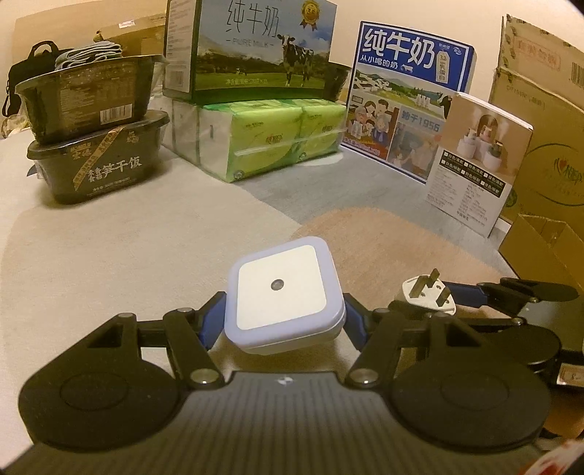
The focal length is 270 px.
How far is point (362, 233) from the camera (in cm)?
29.4
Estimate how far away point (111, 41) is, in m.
0.74
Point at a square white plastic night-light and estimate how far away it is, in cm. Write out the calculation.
Pixel: (284, 294)
Edges: (225, 314), (339, 282)
Size in pixels = √((339 − 225)² + (314 − 282)²) = 118 px
Actual size ≈ 5.8 cm
Distance = focal length × actual size ÷ size in pixels = 270 × 5.8 ÷ 118 = 13.3 cm
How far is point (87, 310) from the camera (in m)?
0.16
